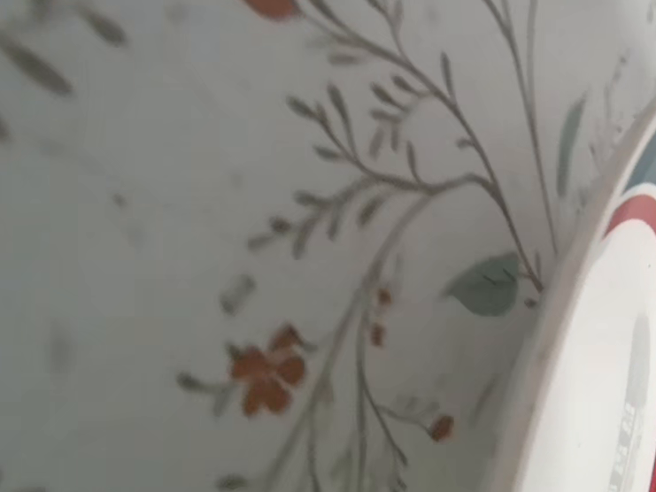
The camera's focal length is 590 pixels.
The spot at <436, 67> and the spot at <269, 104>: which is further from the camera?
The spot at <436, 67>.
What's the camera's distance to the spot at <87, 94>? Roughly is fine.
Approx. 0.07 m.
Which object, the spot at <447, 360> or the spot at <56, 442>, has more distance to the camera?
The spot at <447, 360>.
depth check: the spot at <317, 97> beyond the spot at <63, 146>?
Yes.
how far away is the spot at <269, 104> from the spot at <447, 360>
Roughly is fine.
Approx. 0.06 m.
